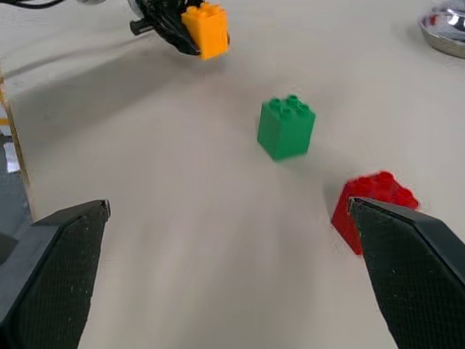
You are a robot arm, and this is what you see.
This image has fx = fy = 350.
In reality, the orange-yellow cube at (204,21) is 0.044 metres wide.
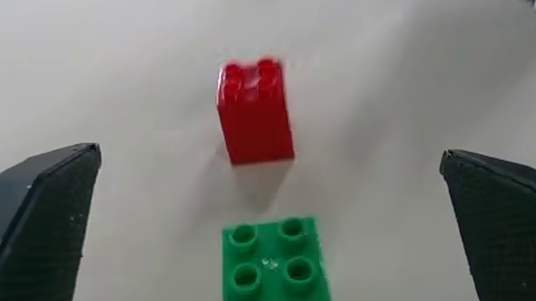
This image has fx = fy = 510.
In reality, the red cube at (252,108) is 0.031 metres wide.
